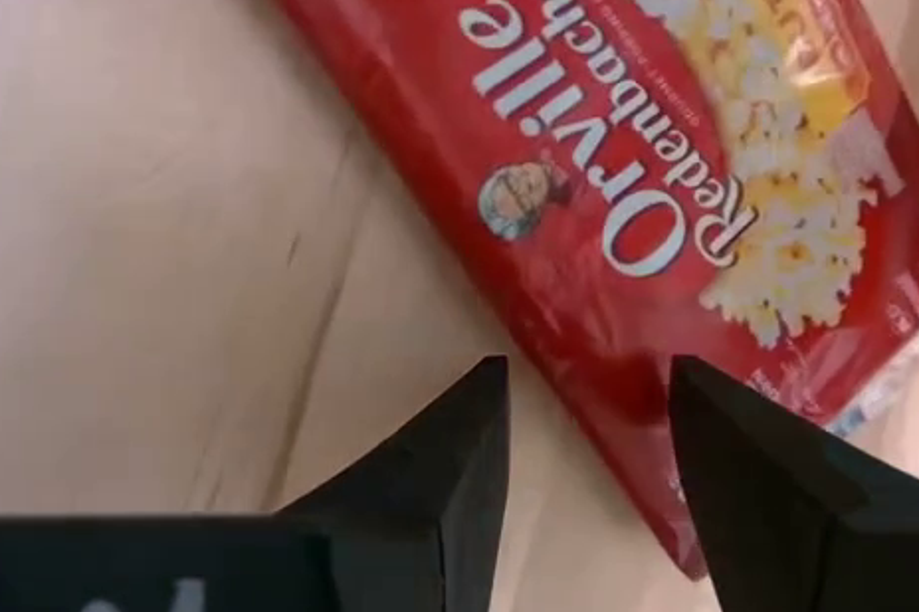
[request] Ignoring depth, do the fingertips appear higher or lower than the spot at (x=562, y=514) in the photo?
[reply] In the photo, the fingertips appear higher than the spot at (x=562, y=514).
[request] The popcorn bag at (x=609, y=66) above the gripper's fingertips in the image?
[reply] Yes.
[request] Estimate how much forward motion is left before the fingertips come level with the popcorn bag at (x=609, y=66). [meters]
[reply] Close to 0.016 meters.
